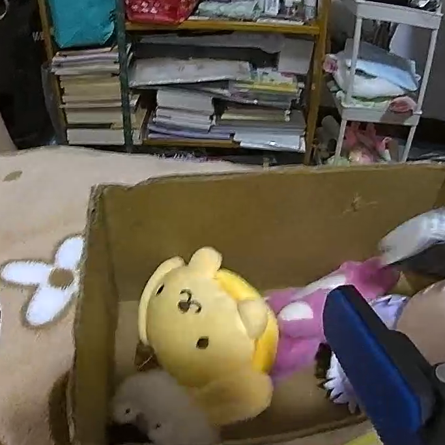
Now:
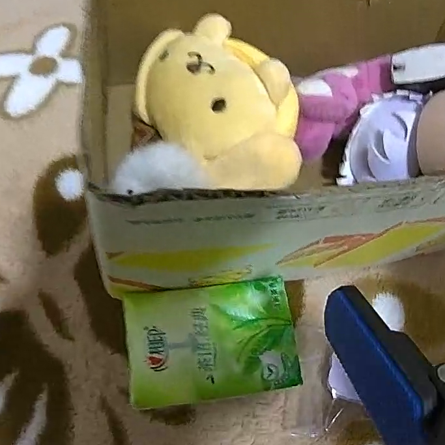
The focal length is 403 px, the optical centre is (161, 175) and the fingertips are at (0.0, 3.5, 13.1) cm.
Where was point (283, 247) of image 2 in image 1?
out of view
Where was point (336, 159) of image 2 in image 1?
[325, 361]
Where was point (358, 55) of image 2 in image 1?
[347, 254]
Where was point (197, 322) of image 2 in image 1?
out of view
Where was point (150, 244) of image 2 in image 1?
out of view
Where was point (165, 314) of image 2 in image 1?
out of view
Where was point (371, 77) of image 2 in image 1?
[357, 282]
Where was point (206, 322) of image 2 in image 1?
out of view
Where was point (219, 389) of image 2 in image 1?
out of view
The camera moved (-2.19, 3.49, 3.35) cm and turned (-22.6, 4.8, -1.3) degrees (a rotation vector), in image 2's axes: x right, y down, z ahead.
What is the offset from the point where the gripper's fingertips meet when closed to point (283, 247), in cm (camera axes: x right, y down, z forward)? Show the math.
In image 1: out of view, so can't triangulate
Depth: about 14.6 cm
Right of the camera: about 4.6 cm
Down from the camera: about 2.8 cm
From the fingertips = (right, down, depth) - fingertips = (4.6, 2.8, 14.6) - (0.0, 3.5, 13.1) = (4.6, -0.7, 1.5) cm
Between the fingers? no
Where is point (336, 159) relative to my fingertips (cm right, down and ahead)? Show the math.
In image 1: (325, 361)
Lens distortion: too large to triangulate
Depth: about 23.0 cm
Right of the camera: about 10.7 cm
Down from the camera: about -1.0 cm
From the fingertips = (right, down, depth) - fingertips = (10.7, -1.0, 23.0) - (0.0, 3.5, 13.1) = (10.7, -4.5, 9.9) cm
Between the fingers? no
